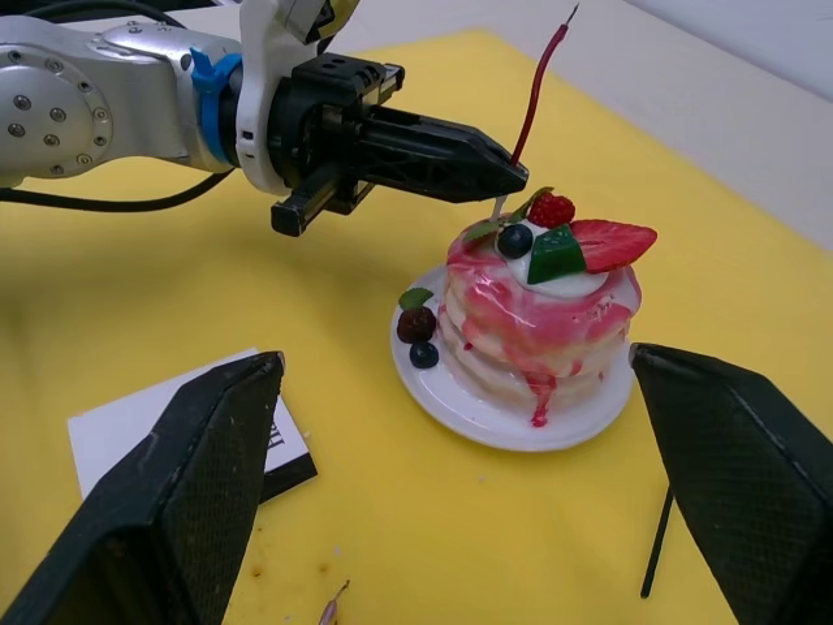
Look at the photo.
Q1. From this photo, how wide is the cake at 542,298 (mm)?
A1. Something like 81 mm.

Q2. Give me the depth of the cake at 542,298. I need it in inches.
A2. Roughly 7.8 in.

